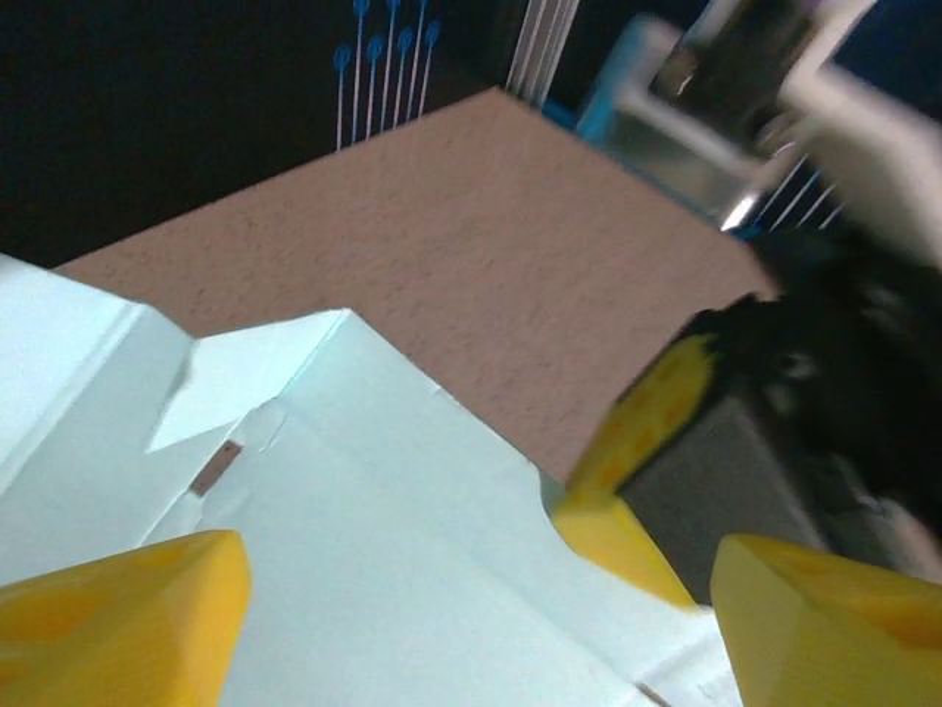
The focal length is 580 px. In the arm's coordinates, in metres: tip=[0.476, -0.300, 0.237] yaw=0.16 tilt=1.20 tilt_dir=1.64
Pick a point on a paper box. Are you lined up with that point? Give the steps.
Paper box: at (417, 581)
Spot straight below the gripper: (397, 696)
Error right in the image ≈ 0.000 m
Error up in the image ≈ 0.026 m
Image right, in the arm's axes = (cos(yaw), sin(yaw)) = (cos(0.16), sin(0.16)) = (0.987, 0.159)
Image up, in the arm's axes = (-sin(yaw), cos(yaw)) = (-0.159, 0.987)
Move = error right · image right + error up · image up = 0.000 · (0.987, 0.159) + 0.026 · (-0.159, 0.987) = (-0.004, 0.026) m
Target = tip + move = (0.476, -0.300) + (-0.004, 0.026) = (0.472, -0.274) m
Length of the move = √((-0.004)² + 0.026²) = 0.026 m
Lined up (within 0.02 m)? 0.026 ≥ 0.02, so no
